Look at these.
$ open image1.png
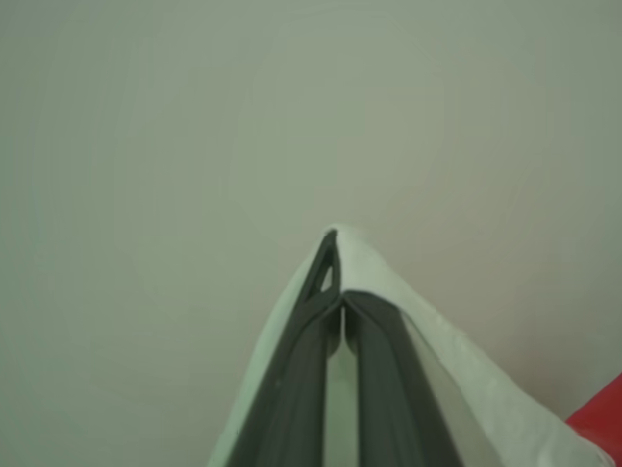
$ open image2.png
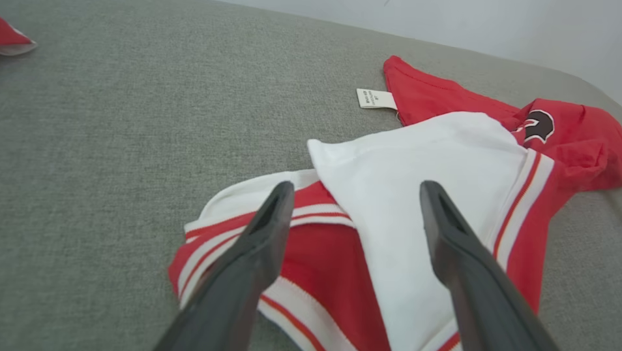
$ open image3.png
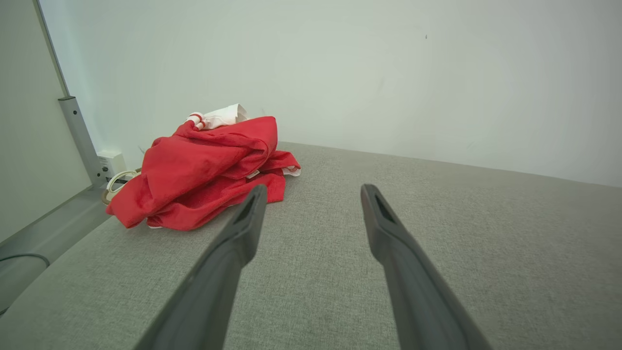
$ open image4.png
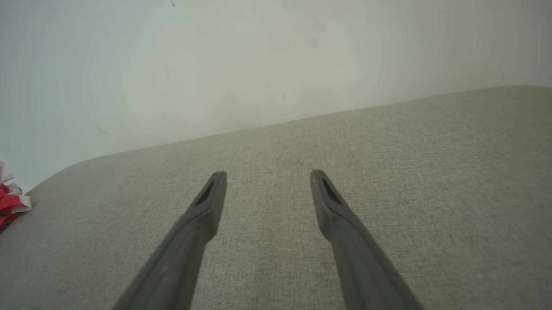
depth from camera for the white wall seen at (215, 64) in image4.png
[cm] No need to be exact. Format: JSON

{"result_cm": 47}

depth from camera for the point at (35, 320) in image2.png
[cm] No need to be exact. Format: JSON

{"result_cm": 13}

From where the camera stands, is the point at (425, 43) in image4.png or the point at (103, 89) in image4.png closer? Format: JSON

{"result": "point at (425, 43) in image4.png"}

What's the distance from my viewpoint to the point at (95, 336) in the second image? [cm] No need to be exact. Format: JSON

{"result_cm": 13}

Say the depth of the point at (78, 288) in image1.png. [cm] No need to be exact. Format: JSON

{"result_cm": 26}

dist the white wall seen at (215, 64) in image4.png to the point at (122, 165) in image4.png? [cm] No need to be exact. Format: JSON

{"result_cm": 28}

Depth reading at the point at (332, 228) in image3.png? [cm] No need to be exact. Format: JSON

{"result_cm": 26}

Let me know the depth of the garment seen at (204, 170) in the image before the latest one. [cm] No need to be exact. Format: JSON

{"result_cm": 25}

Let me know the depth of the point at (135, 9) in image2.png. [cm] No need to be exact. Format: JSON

{"result_cm": 28}

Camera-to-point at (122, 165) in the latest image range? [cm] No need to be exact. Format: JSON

{"result_cm": 37}

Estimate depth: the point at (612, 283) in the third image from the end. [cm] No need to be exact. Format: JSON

{"result_cm": 20}

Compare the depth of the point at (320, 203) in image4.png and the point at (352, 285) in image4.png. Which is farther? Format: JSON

{"result": "point at (320, 203) in image4.png"}

